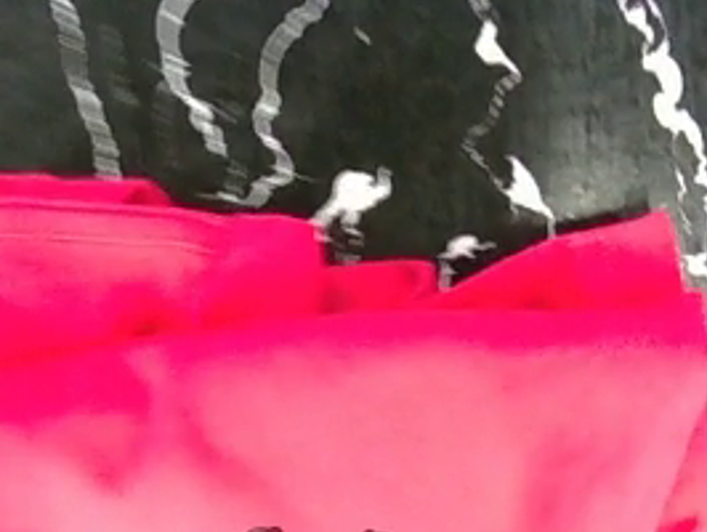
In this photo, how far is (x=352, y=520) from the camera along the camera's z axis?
0.23 metres

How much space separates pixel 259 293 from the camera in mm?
250

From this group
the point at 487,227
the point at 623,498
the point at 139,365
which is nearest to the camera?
the point at 623,498

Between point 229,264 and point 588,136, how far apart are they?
0.09m

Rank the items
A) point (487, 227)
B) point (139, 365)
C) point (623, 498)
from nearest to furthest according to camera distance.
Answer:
1. point (623, 498)
2. point (139, 365)
3. point (487, 227)

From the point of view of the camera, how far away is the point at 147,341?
242 mm

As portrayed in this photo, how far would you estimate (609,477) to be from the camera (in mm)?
212

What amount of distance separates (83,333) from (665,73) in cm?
15.3

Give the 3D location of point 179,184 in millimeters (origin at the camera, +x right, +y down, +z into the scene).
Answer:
(-44, -20, 269)

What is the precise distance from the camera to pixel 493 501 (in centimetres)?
22.1

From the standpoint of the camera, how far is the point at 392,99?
0.26 meters

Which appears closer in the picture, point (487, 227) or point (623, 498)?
point (623, 498)

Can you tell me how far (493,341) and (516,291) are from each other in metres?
0.03

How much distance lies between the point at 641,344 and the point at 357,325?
0.06 meters

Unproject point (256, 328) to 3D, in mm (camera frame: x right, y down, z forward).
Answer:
(-22, 14, 233)

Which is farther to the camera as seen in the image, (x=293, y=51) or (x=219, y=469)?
(x=293, y=51)

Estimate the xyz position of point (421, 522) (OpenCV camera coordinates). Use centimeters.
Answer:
(1.5, 5.7, 22.6)

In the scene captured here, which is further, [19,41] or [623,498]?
[19,41]

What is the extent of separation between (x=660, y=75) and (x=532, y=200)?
0.133ft

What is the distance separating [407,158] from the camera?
0.26 meters

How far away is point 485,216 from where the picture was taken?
26.1 cm

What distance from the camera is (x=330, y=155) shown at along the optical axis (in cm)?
26.4
